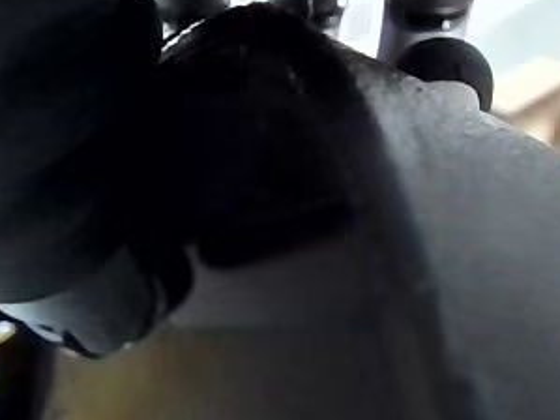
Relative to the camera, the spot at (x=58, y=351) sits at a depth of 4.6 inches.
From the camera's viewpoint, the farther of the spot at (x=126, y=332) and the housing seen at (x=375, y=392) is the spot at (x=126, y=332).
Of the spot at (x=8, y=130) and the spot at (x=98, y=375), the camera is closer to the spot at (x=8, y=130).
